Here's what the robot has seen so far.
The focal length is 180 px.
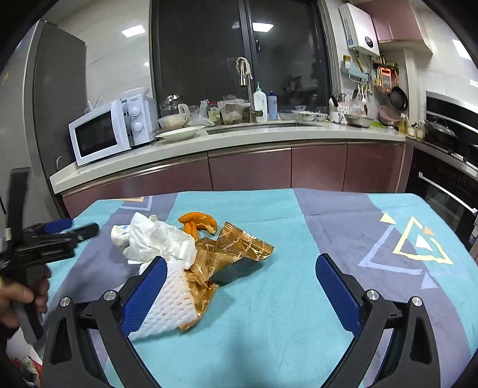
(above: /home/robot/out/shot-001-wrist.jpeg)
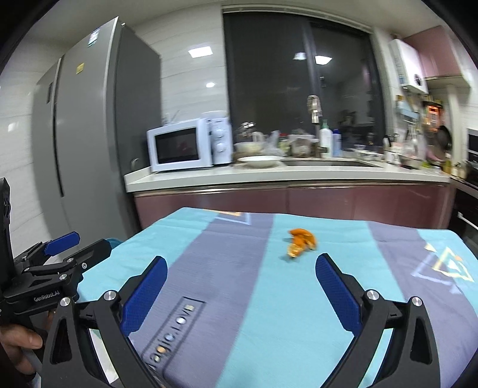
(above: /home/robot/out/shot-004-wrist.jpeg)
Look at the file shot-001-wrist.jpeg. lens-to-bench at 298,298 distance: 18 centimetres
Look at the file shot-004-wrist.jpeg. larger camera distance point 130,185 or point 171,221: point 130,185
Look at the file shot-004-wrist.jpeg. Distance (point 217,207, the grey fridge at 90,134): 74 centimetres
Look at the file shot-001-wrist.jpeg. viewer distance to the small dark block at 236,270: 20 centimetres
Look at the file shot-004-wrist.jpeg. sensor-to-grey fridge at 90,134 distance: 61 centimetres
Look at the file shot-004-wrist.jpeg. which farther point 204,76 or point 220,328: point 204,76
